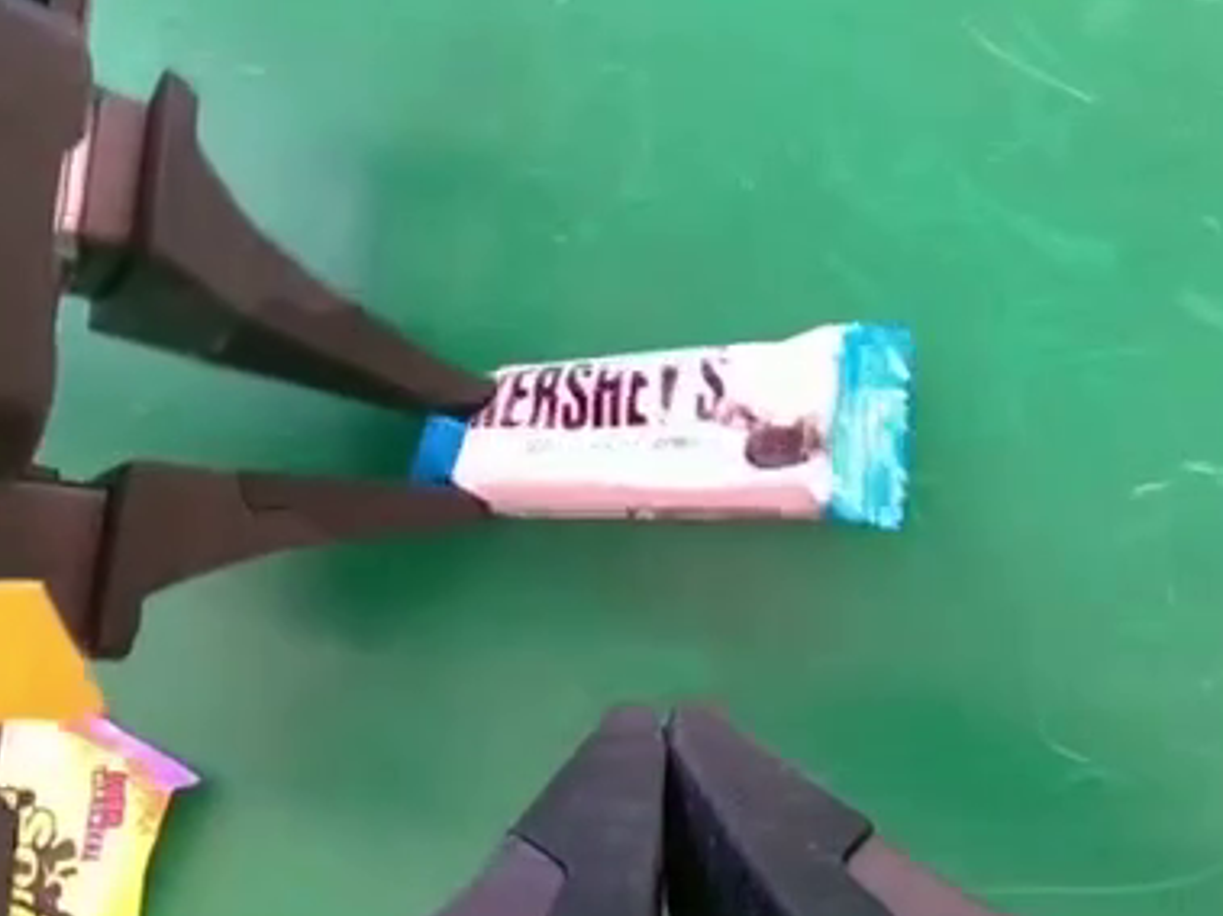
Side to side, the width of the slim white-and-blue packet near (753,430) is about 1.2 in.
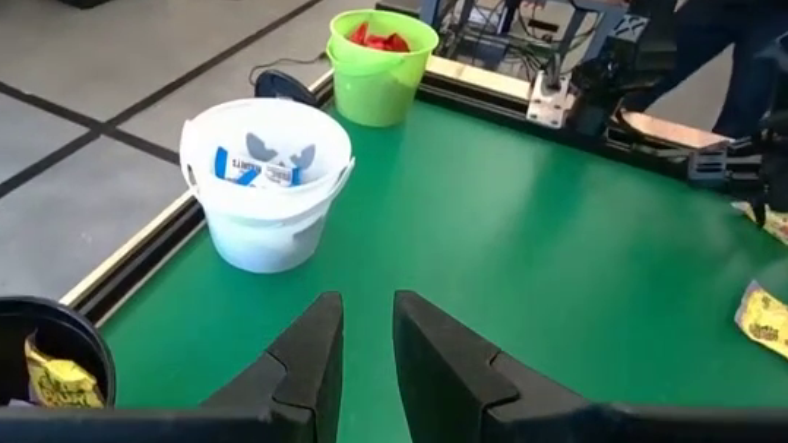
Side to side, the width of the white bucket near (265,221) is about 5.6 in.
